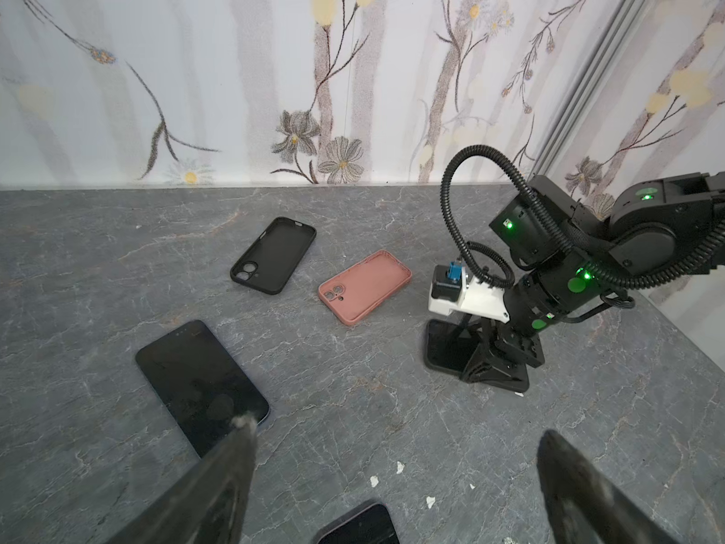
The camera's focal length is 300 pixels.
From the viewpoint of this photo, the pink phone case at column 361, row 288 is 467 mm away.
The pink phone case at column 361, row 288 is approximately 75 mm in width.
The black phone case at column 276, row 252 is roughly 78 mm across.
